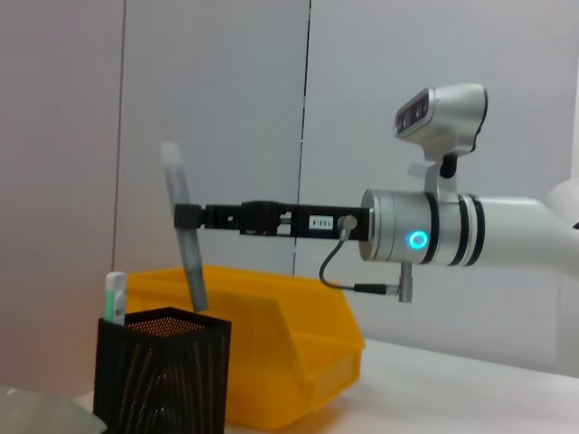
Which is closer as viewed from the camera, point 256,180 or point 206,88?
point 206,88

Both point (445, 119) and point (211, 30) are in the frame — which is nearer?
point (445, 119)

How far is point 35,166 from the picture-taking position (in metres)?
0.489

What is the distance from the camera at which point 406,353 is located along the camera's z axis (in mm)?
789

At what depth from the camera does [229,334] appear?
427mm

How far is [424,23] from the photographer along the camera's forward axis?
826 mm

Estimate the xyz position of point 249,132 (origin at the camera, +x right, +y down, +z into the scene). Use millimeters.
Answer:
(-48, -123, 775)

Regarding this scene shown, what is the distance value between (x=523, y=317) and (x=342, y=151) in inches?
14.16

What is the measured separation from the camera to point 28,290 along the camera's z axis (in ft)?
1.612

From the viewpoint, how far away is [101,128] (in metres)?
0.550

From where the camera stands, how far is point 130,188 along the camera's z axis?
0.588m

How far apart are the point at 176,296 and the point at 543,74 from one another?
0.582 metres

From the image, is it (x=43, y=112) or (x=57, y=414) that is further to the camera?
(x=43, y=112)

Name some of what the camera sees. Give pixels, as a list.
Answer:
- thin grey art knife [183,245]

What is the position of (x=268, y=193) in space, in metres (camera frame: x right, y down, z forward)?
(-0.023, -0.039, 0.832)

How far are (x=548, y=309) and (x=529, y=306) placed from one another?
0.078 ft

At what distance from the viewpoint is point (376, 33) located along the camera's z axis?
2.810 feet

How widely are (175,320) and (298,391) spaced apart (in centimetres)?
11.8
